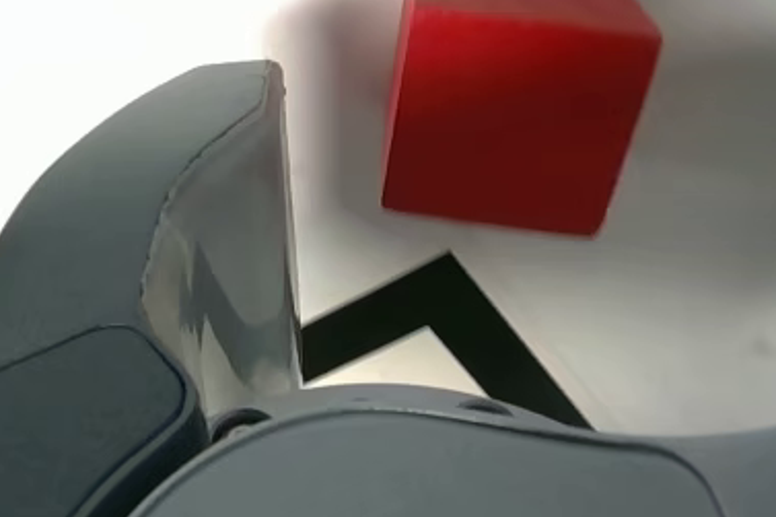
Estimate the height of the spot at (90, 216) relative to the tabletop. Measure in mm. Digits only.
95
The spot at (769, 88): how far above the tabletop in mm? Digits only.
0
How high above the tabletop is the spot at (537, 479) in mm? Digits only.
126
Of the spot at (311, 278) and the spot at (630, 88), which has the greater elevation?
spot at (630, 88)
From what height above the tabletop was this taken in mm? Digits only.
164
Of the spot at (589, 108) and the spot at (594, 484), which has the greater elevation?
spot at (594, 484)
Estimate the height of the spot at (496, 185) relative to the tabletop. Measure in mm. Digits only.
39
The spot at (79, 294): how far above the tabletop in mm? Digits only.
106
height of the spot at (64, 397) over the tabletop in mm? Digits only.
118
